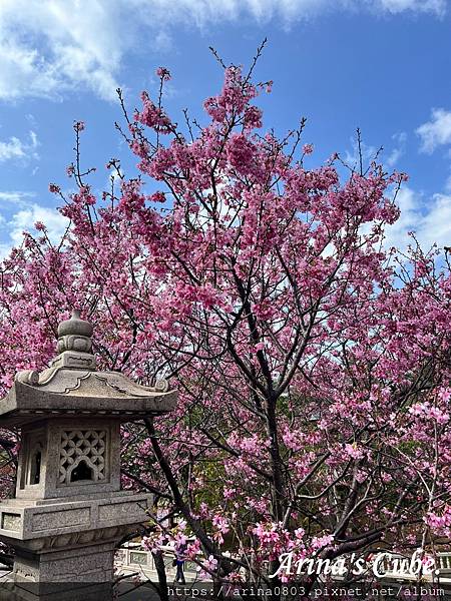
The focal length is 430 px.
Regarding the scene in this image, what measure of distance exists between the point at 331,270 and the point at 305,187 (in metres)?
1.19

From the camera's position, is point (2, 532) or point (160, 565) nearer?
point (2, 532)

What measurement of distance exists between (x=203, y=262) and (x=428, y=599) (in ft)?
21.4

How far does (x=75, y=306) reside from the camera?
6.84 meters

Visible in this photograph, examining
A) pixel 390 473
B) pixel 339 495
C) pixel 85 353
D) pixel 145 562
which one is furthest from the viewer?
pixel 145 562

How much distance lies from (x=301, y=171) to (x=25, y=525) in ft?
16.6

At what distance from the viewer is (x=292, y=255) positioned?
6020 mm

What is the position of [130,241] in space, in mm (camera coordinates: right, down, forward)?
(-1495, -925, 6766)

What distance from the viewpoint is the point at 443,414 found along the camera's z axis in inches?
177

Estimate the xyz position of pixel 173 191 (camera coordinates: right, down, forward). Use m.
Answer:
(-0.68, -1.43, 5.63)

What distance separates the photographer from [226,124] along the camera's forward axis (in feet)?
17.7

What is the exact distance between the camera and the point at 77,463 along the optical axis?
152 inches

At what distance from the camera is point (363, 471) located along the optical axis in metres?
6.30

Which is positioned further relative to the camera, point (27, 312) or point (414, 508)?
point (27, 312)

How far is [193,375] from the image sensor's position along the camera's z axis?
874cm

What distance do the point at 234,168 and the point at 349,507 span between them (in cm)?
479

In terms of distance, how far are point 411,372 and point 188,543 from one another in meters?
4.74

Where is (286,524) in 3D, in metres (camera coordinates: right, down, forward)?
(0.70, 2.59, 4.95)

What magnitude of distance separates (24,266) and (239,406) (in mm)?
5307

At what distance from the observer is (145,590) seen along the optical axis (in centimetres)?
1523

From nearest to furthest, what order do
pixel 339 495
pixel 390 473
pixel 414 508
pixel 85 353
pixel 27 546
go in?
pixel 27 546, pixel 85 353, pixel 414 508, pixel 390 473, pixel 339 495

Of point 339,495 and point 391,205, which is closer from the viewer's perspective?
point 391,205

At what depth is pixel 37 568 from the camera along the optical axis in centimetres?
356
